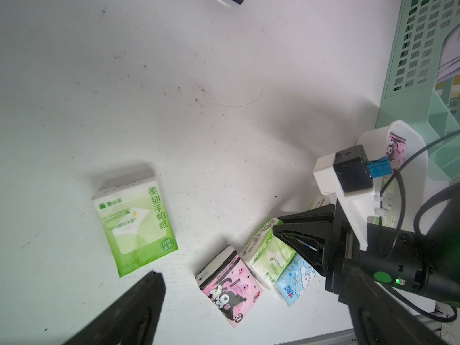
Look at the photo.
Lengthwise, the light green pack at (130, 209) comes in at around 7.3 centimeters.
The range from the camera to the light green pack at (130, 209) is 17.6 centimeters.
